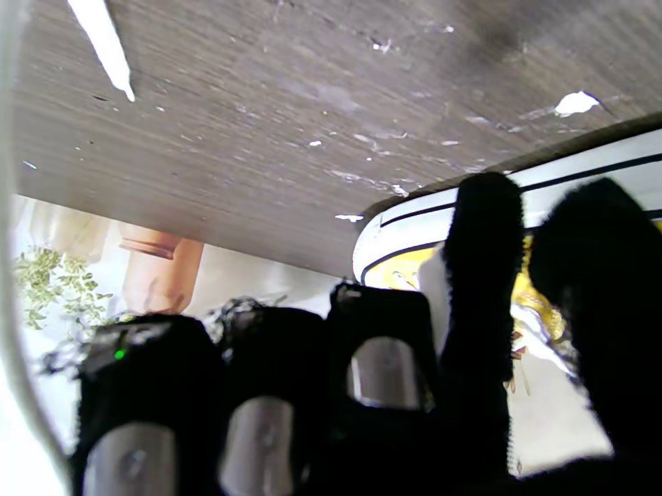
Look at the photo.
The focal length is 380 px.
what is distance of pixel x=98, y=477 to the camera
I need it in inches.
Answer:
~2 inches
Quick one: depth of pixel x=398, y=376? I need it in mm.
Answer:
~67 millimeters
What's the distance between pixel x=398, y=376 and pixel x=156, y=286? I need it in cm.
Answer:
~44 centimeters
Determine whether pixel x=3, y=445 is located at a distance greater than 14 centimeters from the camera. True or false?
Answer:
true
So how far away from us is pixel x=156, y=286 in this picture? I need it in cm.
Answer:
~44 centimeters
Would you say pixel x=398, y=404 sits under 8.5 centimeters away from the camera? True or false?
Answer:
true
